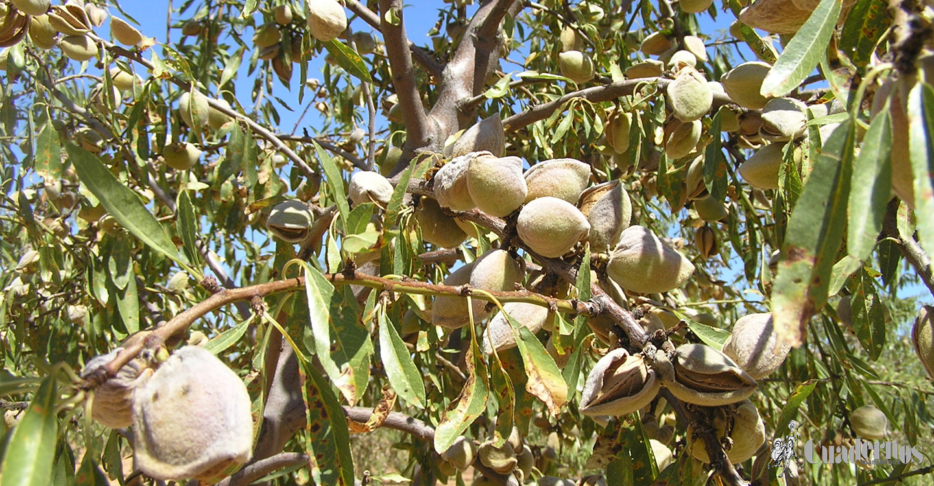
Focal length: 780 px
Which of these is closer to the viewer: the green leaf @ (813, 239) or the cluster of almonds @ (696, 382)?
the green leaf
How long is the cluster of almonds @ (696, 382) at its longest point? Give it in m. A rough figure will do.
about 0.09 meters
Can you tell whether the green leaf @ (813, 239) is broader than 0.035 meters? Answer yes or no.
no
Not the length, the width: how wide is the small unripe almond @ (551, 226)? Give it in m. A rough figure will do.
about 0.03 meters
